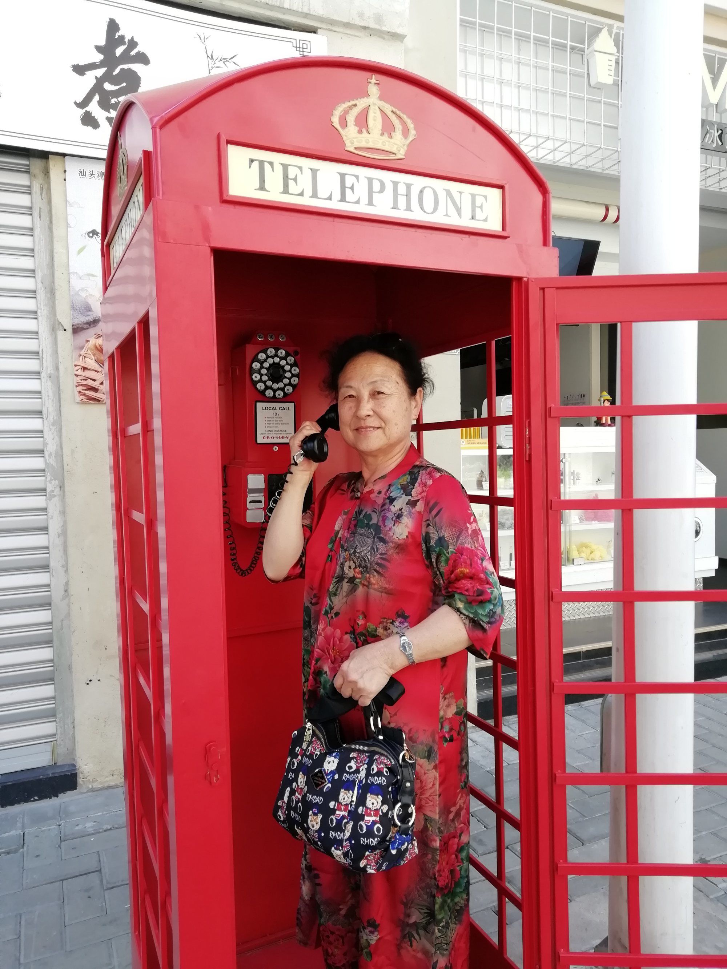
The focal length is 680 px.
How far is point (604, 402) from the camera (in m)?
6.965
